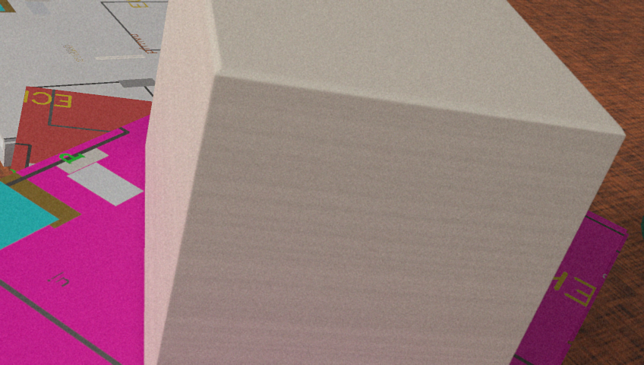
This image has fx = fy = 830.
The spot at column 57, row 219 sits 17.8 centimeters from the camera.
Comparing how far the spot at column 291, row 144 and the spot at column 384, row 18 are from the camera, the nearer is the spot at column 291, row 144.
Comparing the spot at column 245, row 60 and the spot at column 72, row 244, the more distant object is the spot at column 72, row 244.
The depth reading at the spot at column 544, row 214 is 12.5 centimeters.
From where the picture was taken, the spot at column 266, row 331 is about 12.9 centimeters away.
